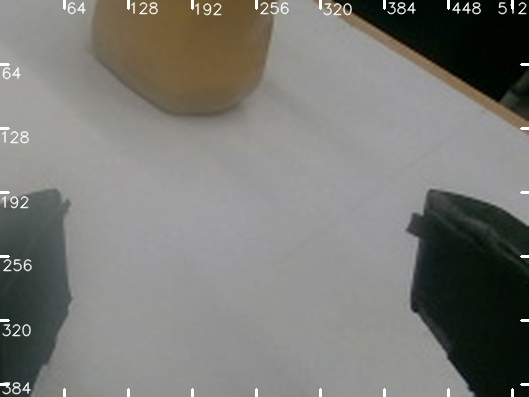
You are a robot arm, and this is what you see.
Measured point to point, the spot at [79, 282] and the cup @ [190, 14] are 0.12 metres apart.
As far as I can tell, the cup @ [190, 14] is 0.23 metres from the camera.
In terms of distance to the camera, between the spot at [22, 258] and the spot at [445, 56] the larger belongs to the spot at [445, 56].
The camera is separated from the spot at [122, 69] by 0.25 metres.
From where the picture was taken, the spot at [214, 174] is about 0.23 metres away.
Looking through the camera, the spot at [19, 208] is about 0.09 metres away.
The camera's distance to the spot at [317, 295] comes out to 0.20 metres.
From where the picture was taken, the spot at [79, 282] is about 0.16 metres away.
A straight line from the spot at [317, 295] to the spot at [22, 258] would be 0.14 metres long.
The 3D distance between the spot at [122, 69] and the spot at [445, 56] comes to 1.55 metres.
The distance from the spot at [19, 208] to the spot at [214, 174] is 0.14 metres.
